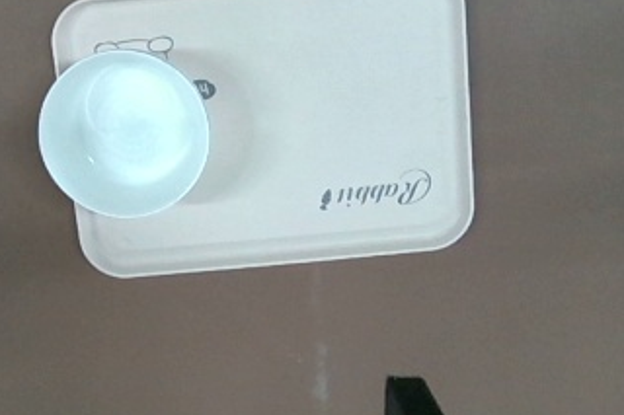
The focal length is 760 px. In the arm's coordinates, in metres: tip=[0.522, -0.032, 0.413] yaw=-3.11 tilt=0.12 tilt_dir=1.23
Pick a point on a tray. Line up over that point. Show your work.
Tray: pixel (392, 102)
Spot straight below the gripper: (221, 82)
Gap right in the picture: about 0.130 m
Gap up in the picture: about -0.017 m
Picture right, in the arm's axes = (cos(yaw), sin(yaw)) = (cos(-3.11), sin(-3.11)) = (-1.000, -0.032)
Picture up, in the arm's axes = (-sin(yaw), cos(yaw)) = (0.032, -1.000)
Move = gap right * picture right + gap up * picture up = 0.130 * (-1.000, -0.032) + (-0.017) * (0.032, -1.000) = (-0.131, 0.013) m
Target = tip + move = (0.522, -0.032) + (-0.131, 0.013) = (0.391, -0.019) m
Distance to move = sqrt((-0.131)^2 + 0.013^2) = 0.132 m
Already lined up (within 0.02 m)? 0.132 >= 0.02, so no
